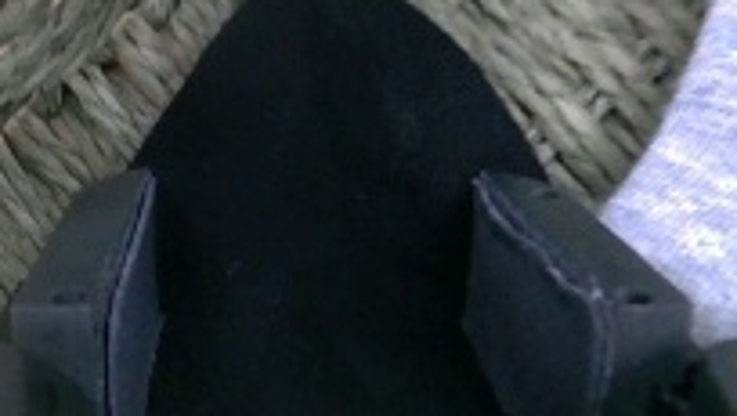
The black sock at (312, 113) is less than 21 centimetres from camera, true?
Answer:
yes
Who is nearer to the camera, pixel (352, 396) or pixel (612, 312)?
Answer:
pixel (612, 312)
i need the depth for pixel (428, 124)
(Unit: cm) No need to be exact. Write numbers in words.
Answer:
ten centimetres
